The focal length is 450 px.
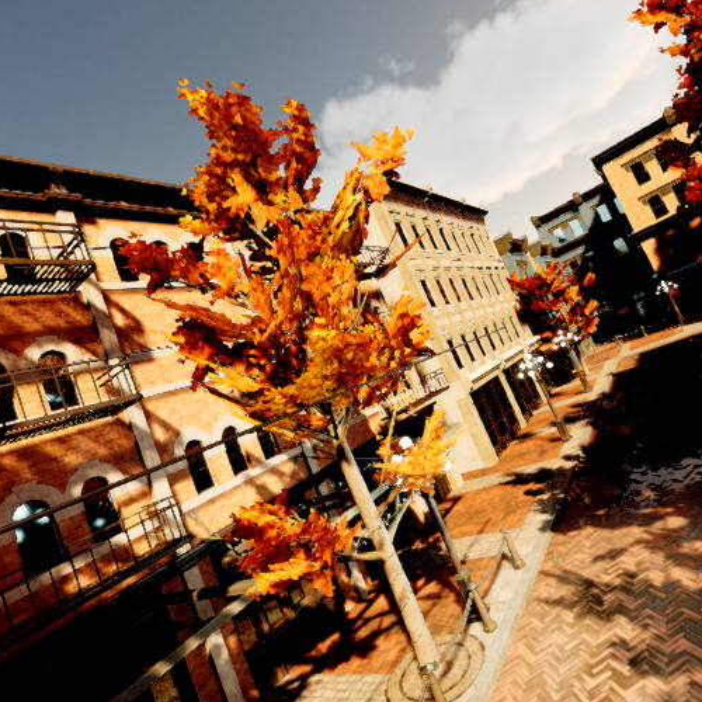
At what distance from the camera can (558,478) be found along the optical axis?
1391 cm

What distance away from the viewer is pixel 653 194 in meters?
32.6

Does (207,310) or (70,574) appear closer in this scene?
(207,310)

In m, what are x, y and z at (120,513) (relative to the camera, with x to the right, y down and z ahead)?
(-4.24, 2.97, 8.98)

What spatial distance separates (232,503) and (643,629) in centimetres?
811

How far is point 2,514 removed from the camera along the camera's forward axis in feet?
25.3

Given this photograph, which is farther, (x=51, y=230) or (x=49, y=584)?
(x=51, y=230)

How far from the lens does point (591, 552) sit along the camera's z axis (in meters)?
9.44

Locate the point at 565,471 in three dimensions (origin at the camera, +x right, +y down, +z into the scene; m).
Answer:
(6.97, 3.83, 14.22)

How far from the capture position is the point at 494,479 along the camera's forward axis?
16.6 metres

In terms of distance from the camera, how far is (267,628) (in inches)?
405

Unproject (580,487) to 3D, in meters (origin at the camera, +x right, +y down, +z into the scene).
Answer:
(6.73, 3.94, 12.81)

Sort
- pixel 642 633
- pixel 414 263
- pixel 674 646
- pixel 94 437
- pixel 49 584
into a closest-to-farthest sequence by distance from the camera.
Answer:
pixel 674 646, pixel 642 633, pixel 49 584, pixel 94 437, pixel 414 263

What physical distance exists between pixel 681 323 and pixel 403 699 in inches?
1368

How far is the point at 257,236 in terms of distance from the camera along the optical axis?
868cm

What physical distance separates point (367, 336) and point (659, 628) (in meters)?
6.26

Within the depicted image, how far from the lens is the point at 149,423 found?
9.88 meters

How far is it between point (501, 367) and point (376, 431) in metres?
10.3

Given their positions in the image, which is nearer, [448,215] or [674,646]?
[674,646]

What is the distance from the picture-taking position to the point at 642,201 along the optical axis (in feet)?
109

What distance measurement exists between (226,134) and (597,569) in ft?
35.1

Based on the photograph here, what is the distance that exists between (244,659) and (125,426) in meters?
5.23

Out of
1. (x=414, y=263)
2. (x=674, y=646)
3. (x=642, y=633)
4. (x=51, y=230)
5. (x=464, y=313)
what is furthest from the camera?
(x=464, y=313)
